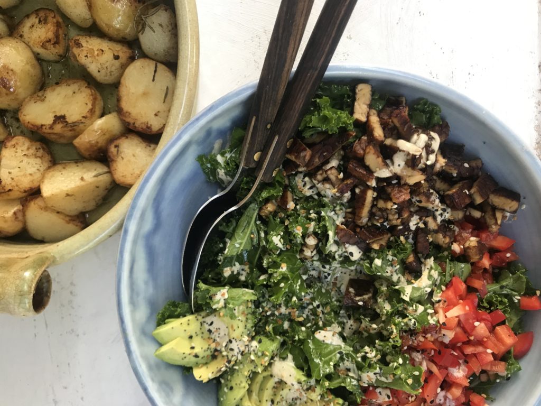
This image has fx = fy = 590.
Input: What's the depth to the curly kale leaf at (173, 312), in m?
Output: approx. 0.397 meters
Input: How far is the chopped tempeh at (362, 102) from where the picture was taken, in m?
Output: approx. 0.376 meters
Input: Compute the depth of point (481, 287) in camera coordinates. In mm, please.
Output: approx. 405 millimeters
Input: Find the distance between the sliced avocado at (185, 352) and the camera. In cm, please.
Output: approx. 38.3 centimeters
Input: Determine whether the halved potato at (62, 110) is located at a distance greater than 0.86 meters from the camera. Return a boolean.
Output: false
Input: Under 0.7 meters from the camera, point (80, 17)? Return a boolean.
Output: true
